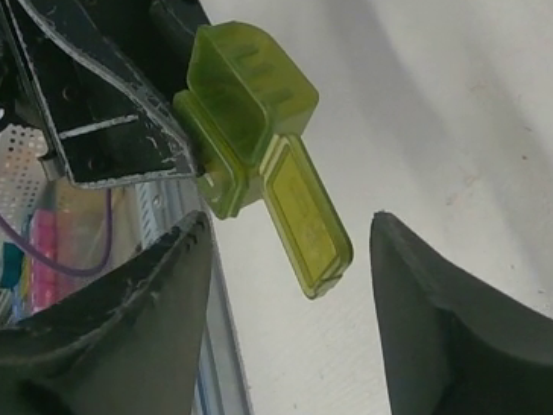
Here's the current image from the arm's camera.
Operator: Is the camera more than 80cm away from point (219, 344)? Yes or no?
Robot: No
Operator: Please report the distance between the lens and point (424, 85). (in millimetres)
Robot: I'd say 289mm.
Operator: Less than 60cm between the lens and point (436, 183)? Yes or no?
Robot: Yes
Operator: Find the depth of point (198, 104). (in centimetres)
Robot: Roughly 19.2cm.
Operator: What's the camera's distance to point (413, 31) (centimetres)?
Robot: Somewhere near 29.9cm.
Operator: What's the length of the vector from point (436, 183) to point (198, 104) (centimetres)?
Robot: I get 13.3cm.
